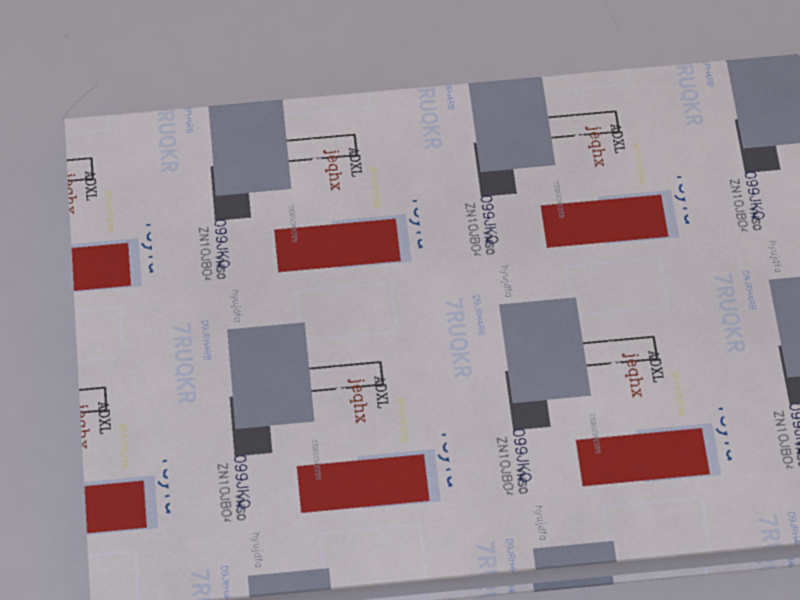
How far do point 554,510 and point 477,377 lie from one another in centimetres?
3.4

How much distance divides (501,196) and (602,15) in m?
0.06

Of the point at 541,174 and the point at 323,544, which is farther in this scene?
the point at 541,174

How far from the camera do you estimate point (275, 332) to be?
2.061 feet

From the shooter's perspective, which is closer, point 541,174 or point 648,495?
point 648,495

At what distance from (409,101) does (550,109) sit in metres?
0.03

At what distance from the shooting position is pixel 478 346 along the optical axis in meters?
0.63

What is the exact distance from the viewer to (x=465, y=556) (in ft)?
1.97

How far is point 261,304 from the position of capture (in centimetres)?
63.2

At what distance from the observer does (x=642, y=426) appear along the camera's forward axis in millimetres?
616

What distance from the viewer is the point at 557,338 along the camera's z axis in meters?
0.63

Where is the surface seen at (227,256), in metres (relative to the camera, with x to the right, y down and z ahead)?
(-0.037, -0.009, 0.638)

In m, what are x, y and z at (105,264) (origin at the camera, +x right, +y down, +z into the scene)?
(-0.062, -0.008, 0.637)

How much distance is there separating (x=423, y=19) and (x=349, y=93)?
2.6 centimetres

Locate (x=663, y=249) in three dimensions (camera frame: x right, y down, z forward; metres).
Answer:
(0.056, -0.011, 0.638)

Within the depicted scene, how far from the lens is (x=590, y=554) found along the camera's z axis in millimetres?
601

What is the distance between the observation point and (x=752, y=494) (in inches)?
23.93

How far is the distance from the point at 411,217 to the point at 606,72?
57mm

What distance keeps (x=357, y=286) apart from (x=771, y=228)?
0.09 meters

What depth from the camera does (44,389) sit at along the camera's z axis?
635mm
